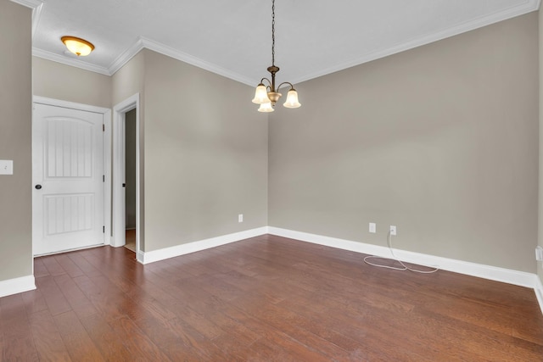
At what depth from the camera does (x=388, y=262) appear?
10.6ft

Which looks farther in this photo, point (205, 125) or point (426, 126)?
point (205, 125)

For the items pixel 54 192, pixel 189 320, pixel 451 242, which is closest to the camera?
pixel 189 320

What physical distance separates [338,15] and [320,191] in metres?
2.33

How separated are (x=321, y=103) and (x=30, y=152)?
3.59m

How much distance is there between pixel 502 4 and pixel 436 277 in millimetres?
2768

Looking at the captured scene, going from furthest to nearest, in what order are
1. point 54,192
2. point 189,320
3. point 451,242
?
point 54,192 → point 451,242 → point 189,320

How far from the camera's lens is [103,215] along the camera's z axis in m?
3.98

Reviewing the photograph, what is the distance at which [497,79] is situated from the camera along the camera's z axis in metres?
2.65

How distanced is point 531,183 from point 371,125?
1.74 metres

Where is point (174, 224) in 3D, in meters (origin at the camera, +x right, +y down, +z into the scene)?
(-1.29, 0.57, 3.43)

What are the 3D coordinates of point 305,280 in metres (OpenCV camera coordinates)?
(0.36, 1.04, 2.70)

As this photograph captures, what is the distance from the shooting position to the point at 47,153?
347 centimetres

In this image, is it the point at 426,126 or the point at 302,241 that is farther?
the point at 302,241

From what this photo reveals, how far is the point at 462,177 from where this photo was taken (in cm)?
283

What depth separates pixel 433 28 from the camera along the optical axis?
113 inches

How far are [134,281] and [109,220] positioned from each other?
1790 mm

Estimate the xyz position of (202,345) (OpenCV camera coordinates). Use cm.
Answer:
(-44, 105, 165)

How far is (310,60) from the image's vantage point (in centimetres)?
369

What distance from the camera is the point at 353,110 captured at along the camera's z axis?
12.2 ft

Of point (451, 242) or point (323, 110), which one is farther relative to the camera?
point (323, 110)

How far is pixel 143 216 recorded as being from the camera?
10.4 feet

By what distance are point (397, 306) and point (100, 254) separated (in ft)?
12.0
